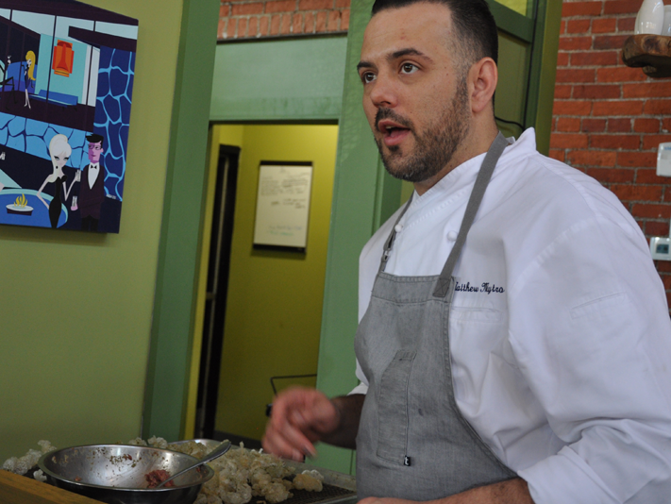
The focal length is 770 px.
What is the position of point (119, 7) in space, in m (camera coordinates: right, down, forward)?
(-0.48, -0.54, 1.68)

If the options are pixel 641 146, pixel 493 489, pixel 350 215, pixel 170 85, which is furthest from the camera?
pixel 641 146

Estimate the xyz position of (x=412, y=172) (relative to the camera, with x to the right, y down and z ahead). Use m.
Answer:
(0.15, -0.15, 1.45)

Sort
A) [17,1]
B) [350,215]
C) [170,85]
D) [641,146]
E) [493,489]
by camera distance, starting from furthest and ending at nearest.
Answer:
[641,146] → [350,215] → [170,85] → [17,1] → [493,489]

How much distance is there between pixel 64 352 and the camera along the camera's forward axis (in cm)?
163

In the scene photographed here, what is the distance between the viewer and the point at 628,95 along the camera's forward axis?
12.8ft

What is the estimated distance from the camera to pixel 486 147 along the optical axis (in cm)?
146

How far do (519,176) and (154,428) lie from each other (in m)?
1.04

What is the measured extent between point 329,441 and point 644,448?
2.20 ft

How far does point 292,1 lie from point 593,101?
5.83 feet

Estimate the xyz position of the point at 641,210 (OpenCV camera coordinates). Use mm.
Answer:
(1512, -203, 3805)

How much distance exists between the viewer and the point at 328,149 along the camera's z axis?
18.4 ft

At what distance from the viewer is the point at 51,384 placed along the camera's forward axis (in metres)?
1.61

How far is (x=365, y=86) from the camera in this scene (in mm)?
1528

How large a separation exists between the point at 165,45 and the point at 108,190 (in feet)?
1.23

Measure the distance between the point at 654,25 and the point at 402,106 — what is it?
2015 mm

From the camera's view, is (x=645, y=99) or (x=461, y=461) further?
(x=645, y=99)

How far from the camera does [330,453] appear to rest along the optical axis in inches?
107

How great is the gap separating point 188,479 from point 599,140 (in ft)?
10.6

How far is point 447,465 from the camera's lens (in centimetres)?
124

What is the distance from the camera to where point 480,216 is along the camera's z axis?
1.34 meters

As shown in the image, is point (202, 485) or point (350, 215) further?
point (350, 215)
